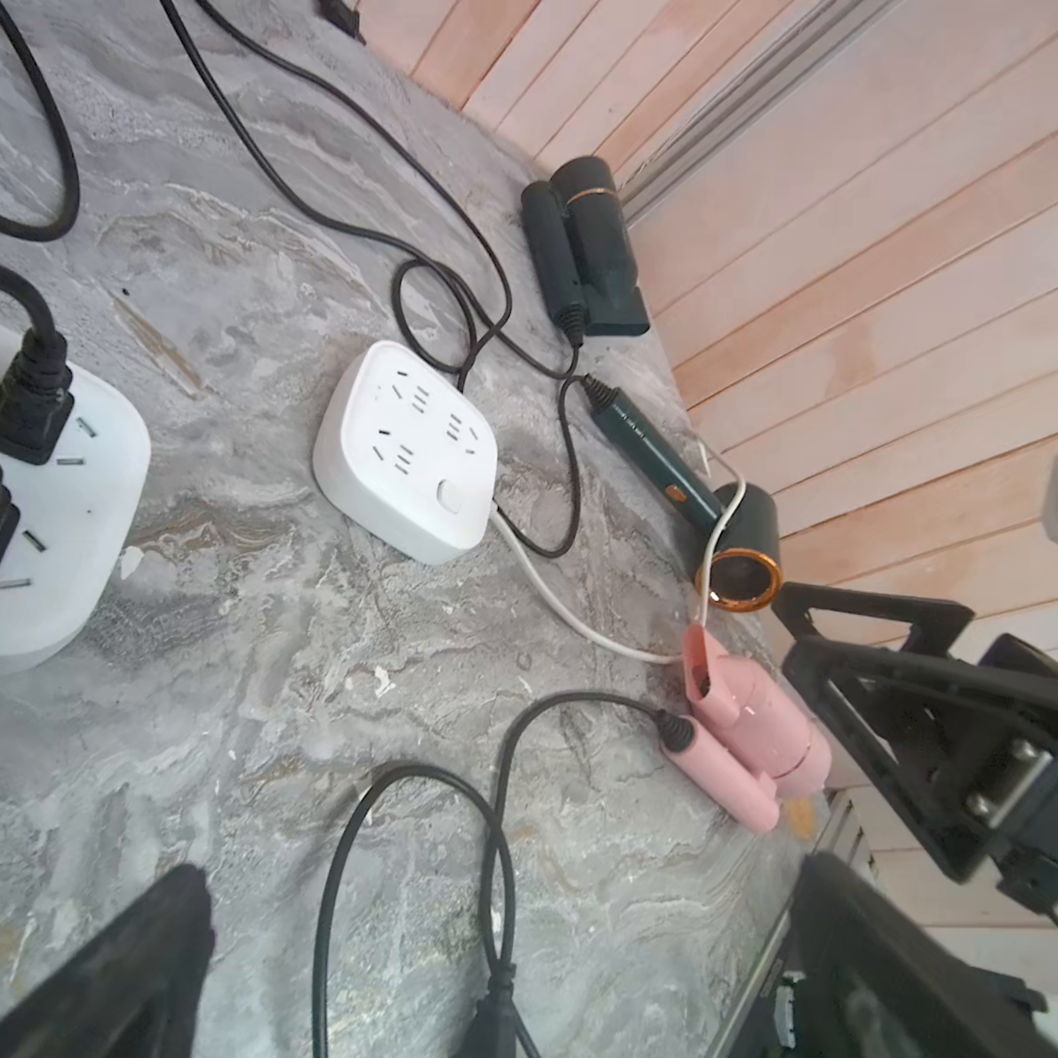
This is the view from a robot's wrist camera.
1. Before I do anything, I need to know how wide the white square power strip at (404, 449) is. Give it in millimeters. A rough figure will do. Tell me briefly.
About 98 mm, judging by the image.
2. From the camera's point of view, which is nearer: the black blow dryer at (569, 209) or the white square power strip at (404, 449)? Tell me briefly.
The white square power strip is closer.
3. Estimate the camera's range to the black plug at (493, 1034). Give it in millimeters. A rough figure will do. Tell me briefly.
That's 247 mm.
